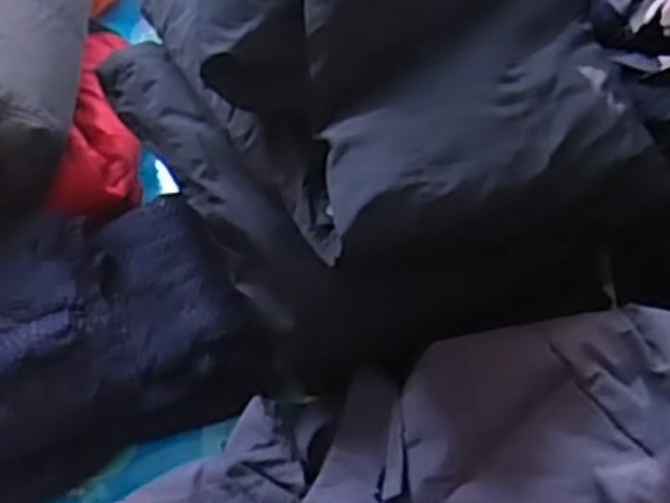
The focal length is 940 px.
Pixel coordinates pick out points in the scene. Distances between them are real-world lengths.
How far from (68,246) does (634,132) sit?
1.582 ft

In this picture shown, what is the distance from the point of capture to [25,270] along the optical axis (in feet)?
2.660

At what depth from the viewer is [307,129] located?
71.3 cm

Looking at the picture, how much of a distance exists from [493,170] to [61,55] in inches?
18.37

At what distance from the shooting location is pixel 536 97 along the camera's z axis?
0.707 metres

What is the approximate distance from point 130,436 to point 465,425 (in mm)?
296

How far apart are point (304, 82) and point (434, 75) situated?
100 millimetres

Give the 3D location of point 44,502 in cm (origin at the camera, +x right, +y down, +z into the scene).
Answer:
(-24.0, 20.7, 79.2)

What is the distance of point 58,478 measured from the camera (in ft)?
2.594

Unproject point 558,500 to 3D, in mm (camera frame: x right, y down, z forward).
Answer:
(151, 168, 637)

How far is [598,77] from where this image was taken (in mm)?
746

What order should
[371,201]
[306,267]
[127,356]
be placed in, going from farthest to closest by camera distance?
1. [127,356]
2. [306,267]
3. [371,201]

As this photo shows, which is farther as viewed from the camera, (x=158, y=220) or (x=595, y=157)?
(x=158, y=220)

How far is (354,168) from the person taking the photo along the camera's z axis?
66.7 centimetres

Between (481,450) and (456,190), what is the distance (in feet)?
0.611

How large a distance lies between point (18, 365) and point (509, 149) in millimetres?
420

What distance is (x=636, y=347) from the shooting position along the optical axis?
0.671m

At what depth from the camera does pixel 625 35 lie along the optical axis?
0.864m

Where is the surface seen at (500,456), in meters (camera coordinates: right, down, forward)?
(0.117, 0.145, 0.666)

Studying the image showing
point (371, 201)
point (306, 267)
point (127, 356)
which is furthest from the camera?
point (127, 356)

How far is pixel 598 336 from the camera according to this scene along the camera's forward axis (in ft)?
2.231

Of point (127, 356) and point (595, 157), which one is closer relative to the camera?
point (595, 157)
